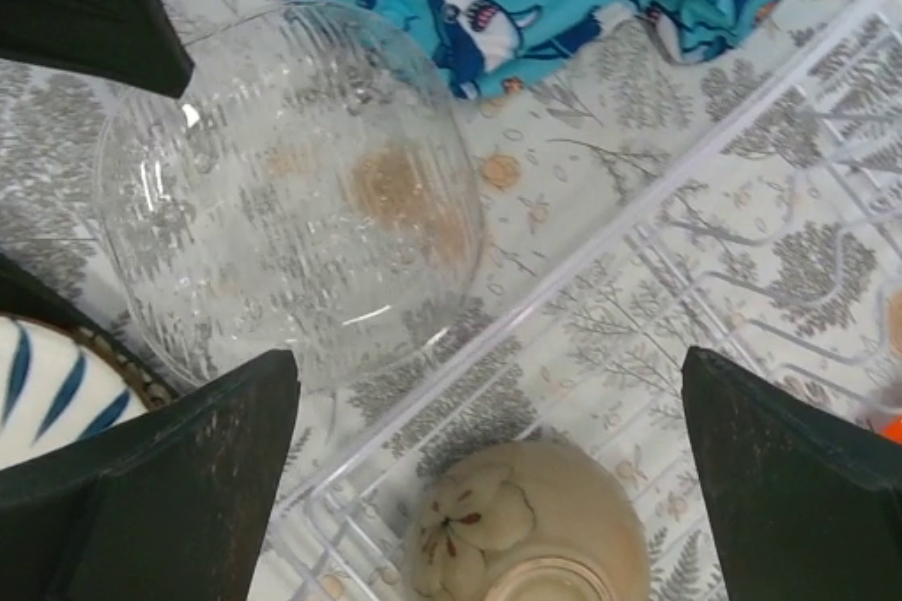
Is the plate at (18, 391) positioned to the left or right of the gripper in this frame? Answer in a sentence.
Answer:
From the hand's current position, the plate at (18, 391) is to the left.
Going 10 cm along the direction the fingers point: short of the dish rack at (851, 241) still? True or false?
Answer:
true
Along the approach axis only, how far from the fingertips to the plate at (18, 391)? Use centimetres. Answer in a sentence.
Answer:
For the fingertips to be even with the plate at (18, 391), the arm must advance 7.6 cm.
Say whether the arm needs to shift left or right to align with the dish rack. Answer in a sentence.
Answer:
To reach the dish rack, the hand has to go right.
